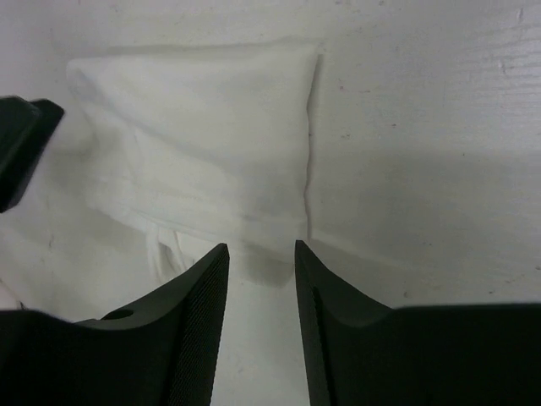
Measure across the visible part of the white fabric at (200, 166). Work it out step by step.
Actual span ≈ 11.3 cm
Opposite edges: (190, 50), (207, 247)
Apparent span = √((207 − 190)² + (247 − 50)²) = 198 px
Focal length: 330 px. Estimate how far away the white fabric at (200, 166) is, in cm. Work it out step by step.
Distance = focal length × actual span / apparent span = 330 × 11.3 / 198 = 18.8 cm
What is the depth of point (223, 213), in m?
0.186
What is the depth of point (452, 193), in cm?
12.0
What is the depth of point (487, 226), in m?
0.115
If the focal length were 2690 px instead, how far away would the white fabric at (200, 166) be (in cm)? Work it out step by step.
Distance = focal length × actual span / apparent span = 2690 × 11.3 / 198 = 153.5 cm
